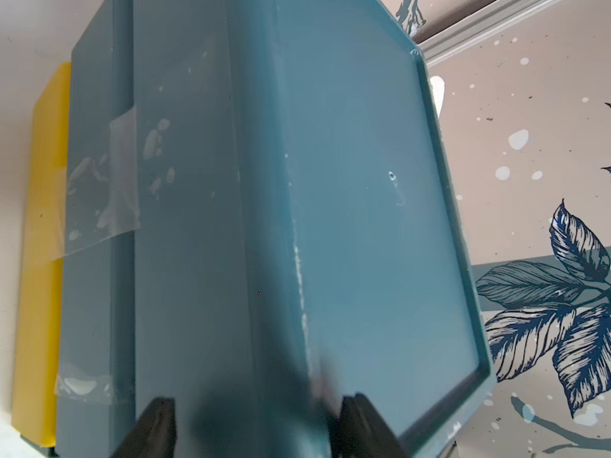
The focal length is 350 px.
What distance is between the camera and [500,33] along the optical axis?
0.717m

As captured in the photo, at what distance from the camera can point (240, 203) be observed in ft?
0.294

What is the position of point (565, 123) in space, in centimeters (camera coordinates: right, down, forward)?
(44.8, -17.5, 66.5)

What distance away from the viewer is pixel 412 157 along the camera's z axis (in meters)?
0.198

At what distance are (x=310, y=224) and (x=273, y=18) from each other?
6.3 cm

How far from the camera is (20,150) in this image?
8.90 inches

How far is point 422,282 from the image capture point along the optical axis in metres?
0.174

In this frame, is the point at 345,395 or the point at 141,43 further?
the point at 141,43

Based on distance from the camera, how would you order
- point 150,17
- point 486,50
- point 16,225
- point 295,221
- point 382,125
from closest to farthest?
point 295,221 < point 150,17 < point 382,125 < point 16,225 < point 486,50

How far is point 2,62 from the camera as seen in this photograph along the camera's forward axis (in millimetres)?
226

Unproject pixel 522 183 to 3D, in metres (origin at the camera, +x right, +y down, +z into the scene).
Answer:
(0.397, -0.082, 0.702)

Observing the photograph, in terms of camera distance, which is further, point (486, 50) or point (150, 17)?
point (486, 50)

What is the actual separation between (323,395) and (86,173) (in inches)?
5.54

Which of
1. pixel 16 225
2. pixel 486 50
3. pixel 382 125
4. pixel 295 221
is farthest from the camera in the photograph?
pixel 486 50

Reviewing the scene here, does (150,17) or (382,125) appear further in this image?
(382,125)

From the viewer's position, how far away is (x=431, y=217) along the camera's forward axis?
0.664ft

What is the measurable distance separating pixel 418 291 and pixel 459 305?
5.5 cm

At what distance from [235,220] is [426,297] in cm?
11.8

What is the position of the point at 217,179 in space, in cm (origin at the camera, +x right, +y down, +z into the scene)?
(-2.6, -1.3, 9.7)

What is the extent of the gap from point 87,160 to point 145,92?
0.052 m

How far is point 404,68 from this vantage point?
21.6 cm

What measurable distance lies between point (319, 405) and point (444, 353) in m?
0.112

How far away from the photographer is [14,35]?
23.6 cm
